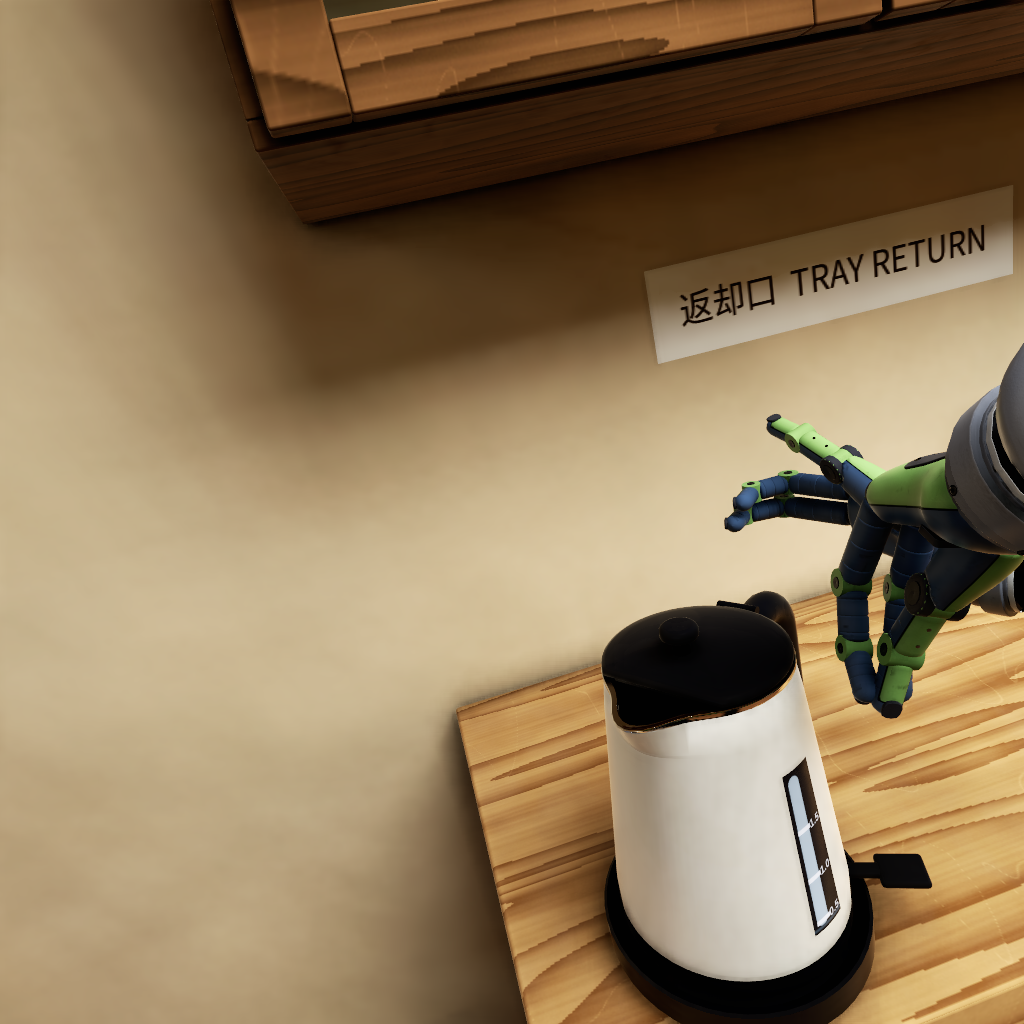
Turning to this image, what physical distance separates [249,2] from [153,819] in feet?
2.65

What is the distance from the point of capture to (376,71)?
14.34 inches

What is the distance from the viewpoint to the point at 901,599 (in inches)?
14.59

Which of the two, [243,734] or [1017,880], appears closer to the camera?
[1017,880]

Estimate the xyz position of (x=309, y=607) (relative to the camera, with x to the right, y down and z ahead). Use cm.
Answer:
(-22.5, 10.6, 76.6)

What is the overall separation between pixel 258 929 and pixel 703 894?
688 millimetres

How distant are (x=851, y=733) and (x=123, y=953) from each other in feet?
2.85

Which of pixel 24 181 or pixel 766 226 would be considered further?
pixel 766 226

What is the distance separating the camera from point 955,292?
0.82 meters

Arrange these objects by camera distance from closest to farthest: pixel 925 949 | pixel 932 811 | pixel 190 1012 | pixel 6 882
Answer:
pixel 925 949
pixel 932 811
pixel 6 882
pixel 190 1012

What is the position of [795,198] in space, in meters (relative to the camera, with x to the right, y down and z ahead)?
(0.310, -0.343, 0.755)

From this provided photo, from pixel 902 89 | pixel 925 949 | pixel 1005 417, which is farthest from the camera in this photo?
pixel 902 89

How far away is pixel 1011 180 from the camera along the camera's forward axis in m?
0.80

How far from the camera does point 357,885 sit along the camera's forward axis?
2.864 ft

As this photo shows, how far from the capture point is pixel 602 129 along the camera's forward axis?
0.54 m

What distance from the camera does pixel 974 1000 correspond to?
41.3 centimetres

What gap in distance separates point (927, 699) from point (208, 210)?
2.711 ft

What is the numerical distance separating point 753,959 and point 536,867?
207 millimetres

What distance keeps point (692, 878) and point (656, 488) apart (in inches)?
18.70

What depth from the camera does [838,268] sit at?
78.5 cm

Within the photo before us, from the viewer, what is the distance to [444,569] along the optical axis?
0.79 meters

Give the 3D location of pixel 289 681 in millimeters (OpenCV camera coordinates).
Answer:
(-253, 192, 784)

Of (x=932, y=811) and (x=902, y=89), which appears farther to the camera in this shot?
(x=902, y=89)
